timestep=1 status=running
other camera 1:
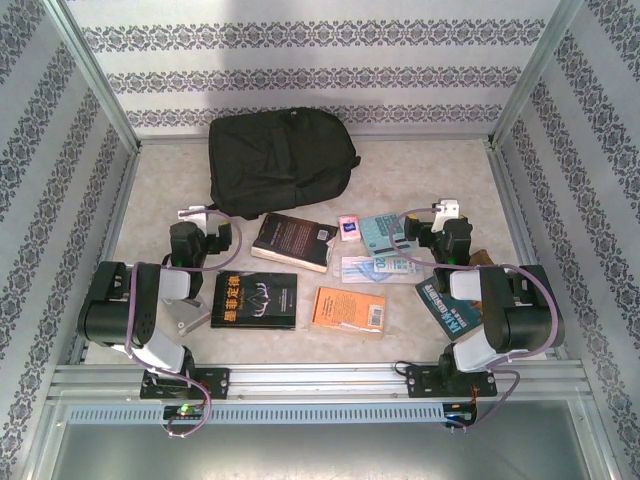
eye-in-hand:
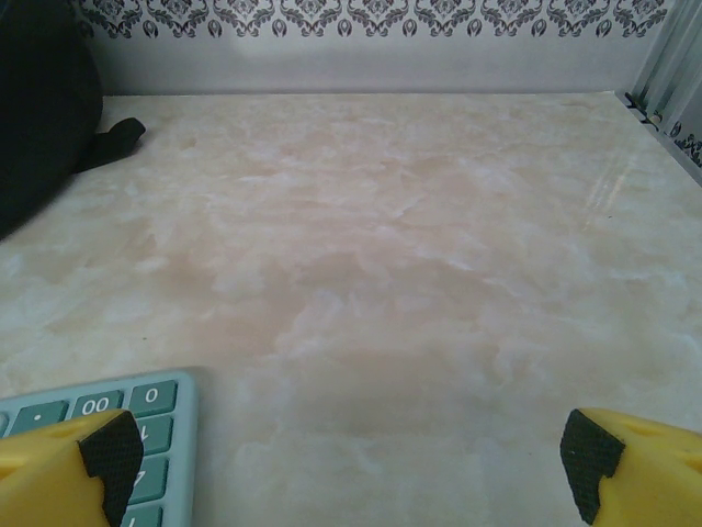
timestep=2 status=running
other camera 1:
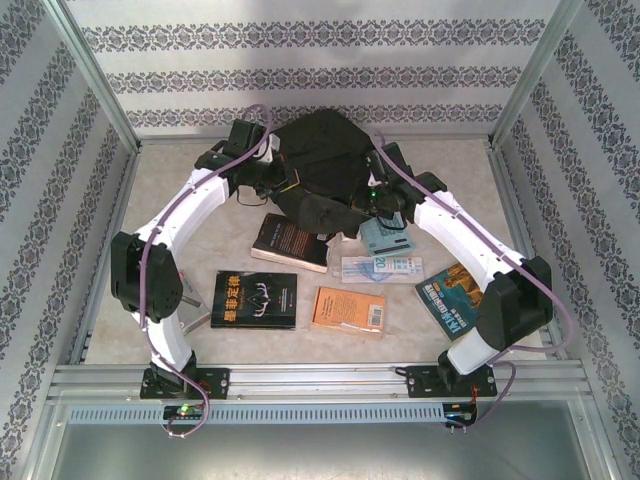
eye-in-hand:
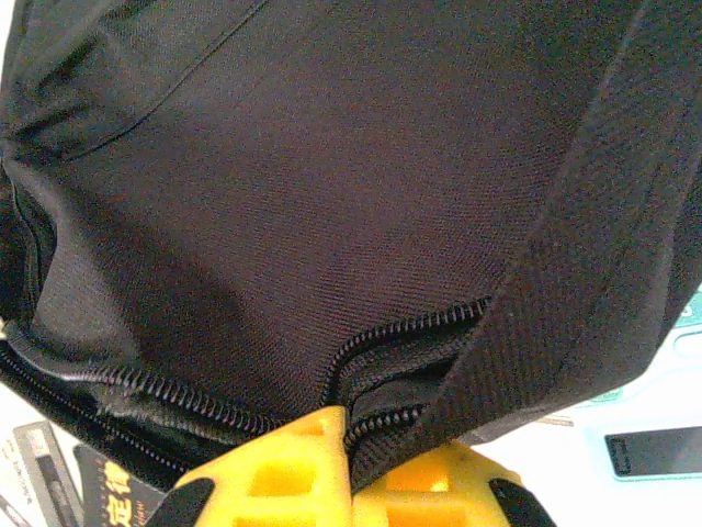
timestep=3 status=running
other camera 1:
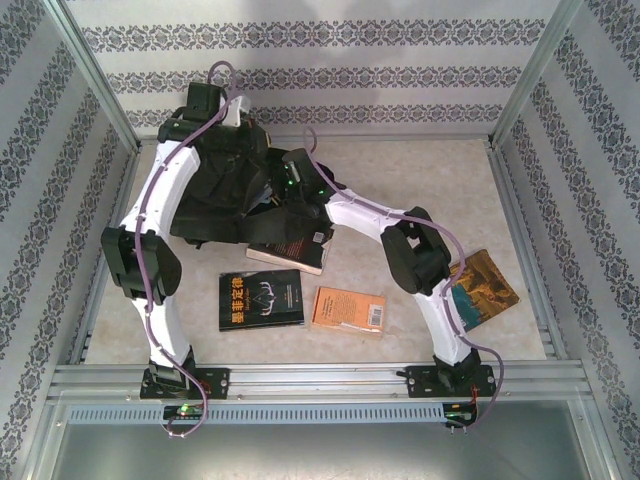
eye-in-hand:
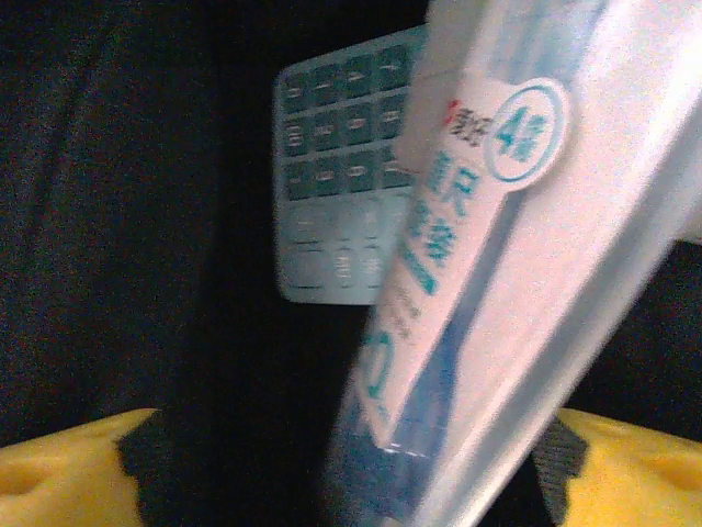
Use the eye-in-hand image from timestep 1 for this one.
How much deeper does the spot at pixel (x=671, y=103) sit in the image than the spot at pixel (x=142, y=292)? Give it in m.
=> 0.176
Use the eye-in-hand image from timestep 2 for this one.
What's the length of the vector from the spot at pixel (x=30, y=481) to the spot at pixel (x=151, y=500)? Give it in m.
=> 0.205
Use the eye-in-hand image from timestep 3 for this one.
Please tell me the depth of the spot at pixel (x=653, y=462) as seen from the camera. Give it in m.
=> 0.068
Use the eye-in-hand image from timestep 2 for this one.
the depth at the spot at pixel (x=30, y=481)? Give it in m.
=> 0.448
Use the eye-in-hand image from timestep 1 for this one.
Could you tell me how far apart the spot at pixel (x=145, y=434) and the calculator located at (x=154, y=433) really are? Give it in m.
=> 0.003
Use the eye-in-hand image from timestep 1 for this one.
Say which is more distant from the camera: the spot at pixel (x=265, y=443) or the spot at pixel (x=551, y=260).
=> spot at pixel (x=551, y=260)
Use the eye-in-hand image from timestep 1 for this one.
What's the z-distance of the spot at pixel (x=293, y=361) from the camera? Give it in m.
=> 0.203
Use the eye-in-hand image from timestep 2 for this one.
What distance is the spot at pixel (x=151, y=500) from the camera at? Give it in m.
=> 0.346
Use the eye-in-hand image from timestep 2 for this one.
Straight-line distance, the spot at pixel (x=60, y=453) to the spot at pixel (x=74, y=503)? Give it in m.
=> 0.049
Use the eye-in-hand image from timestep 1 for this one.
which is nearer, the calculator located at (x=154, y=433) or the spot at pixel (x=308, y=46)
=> calculator located at (x=154, y=433)
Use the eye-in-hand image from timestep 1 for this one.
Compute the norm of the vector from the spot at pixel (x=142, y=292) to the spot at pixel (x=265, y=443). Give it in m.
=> 0.112
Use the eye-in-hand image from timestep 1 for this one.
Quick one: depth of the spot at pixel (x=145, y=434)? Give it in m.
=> 0.161
